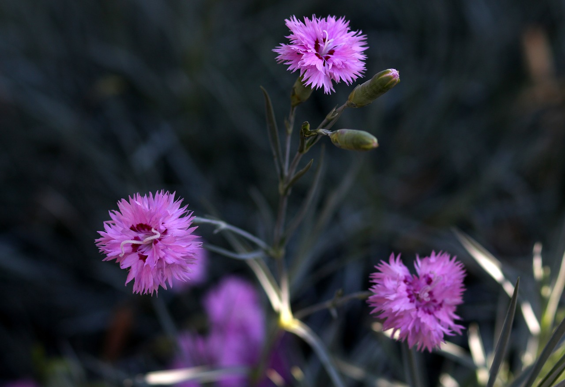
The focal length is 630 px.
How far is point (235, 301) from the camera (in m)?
0.377
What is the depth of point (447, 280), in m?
0.218
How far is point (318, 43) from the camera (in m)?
0.213
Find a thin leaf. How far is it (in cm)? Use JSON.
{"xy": [498, 276], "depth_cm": 26.0}
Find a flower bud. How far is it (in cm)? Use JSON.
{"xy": [373, 88], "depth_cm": 20.6}
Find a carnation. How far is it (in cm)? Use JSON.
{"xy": [151, 240], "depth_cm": 20.2}
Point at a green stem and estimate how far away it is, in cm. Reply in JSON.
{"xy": [331, 304], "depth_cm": 24.3}
